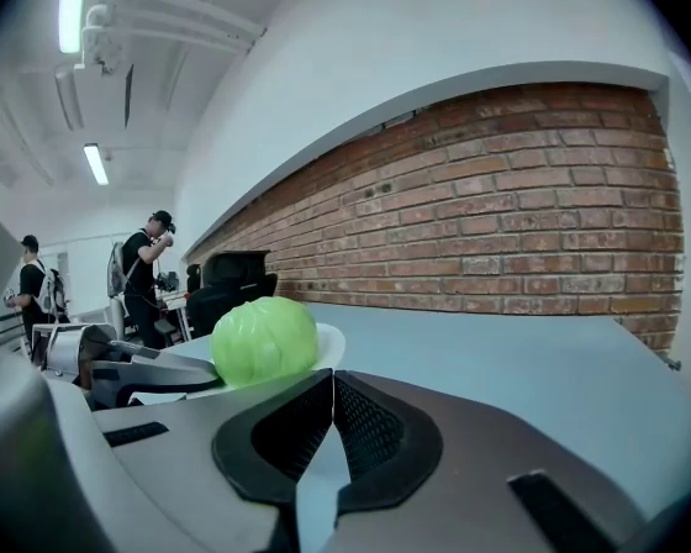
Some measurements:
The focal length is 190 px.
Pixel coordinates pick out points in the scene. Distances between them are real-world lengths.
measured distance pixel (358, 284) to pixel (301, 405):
67 centimeters.
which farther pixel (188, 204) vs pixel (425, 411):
Pixel (188, 204).
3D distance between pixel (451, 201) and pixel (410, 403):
59 centimeters.
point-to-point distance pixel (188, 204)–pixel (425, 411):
307 centimeters.
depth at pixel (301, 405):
8 centimeters.
